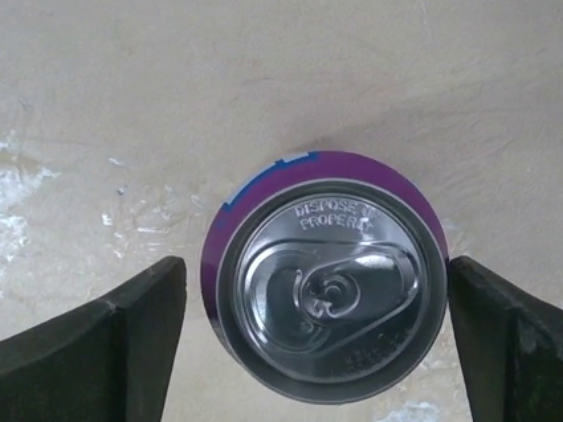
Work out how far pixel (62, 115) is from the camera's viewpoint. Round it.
23 centimeters
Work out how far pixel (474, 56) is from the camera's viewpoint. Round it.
22 centimeters
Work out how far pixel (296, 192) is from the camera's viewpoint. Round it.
12 centimeters
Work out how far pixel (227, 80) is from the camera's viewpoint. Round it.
23 centimeters
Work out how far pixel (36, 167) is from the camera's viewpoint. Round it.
23 centimeters
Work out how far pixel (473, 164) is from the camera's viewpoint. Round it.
23 centimeters
